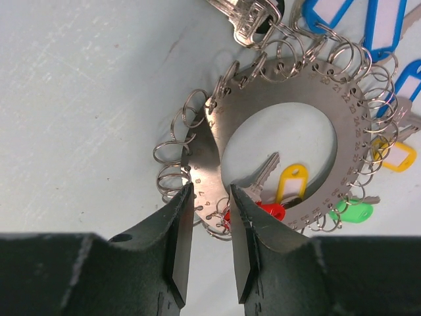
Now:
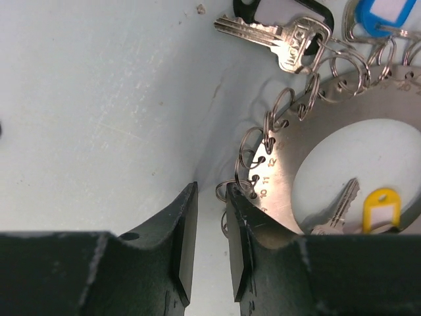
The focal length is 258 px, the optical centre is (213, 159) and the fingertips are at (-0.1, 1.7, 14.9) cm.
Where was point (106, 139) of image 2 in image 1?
[50, 70]
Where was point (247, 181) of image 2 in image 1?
[186, 137]
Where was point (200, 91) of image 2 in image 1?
[158, 42]
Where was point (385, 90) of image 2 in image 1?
[312, 80]
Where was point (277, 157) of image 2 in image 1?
[215, 120]
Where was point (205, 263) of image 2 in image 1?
[136, 214]
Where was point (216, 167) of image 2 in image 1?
[160, 120]
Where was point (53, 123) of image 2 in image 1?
out of view
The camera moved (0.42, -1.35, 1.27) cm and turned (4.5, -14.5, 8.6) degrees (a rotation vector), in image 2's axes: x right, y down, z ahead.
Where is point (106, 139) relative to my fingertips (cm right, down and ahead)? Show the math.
Match in image 1: (50, 70)
Lens distortion: small
With the camera's turn undone = (50, 70) rotated by (-4.5, 14.5, -8.6) degrees = (124, 118)
Disparity in y = 118 - 139 = -21 px
Pixels from centre = 118 - 159 = -41 px
Depth = (focal length · move down - pixels from centre · move ahead) / disparity = (258 · (-1.35) - (-41) · 1.27) / (-21) = (-348.3 - (-52.07)) / (-21) = -296.23 / (-21) = 14.1 cm
Right of the camera = (x - centre x) · depth / focal length = (106 - 213) · 14.1 / 258 = -5.8 cm
Down from the camera = (y - centre y) · depth / focal length = (139 - 159) · 14.1 / 258 = -1.1 cm
From the fingertips = (right, down, depth) - fingertips = (-5.8, -1.1, 14.1) - (-0.1, 1.7, 14.9) = (-5.7, -2.8, -0.8) cm
Between the fingers? no
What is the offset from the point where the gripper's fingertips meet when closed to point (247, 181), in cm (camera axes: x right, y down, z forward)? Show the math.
Match in image 1: (186, 137)
Lens distortion: small
With the camera's turn undone = (186, 137) rotated by (-4.5, 14.5, -8.6) degrees = (250, 157)
Disparity in y = 157 - 181 = -24 px
Pixels from centre = 157 - 159 = -2 px
Depth = (focal length · move down - pixels from centre · move ahead) / disparity = (258 · (-1.35) - (-2) · 1.27) / (-24) = (-348.3 - (-2.54)) / (-24) = -345.76 / (-24) = 14.4 cm
Right of the camera = (x - centre x) · depth / focal length = (247 - 213) · 14.4 / 258 = 1.9 cm
Down from the camera = (y - centre y) · depth / focal length = (181 - 159) · 14.4 / 258 = 1.2 cm
From the fingertips = (right, down, depth) - fingertips = (1.9, 1.2, 14.4) - (-0.1, 1.7, 14.9) = (2.0, -0.5, -0.5) cm
Between the fingers? maybe
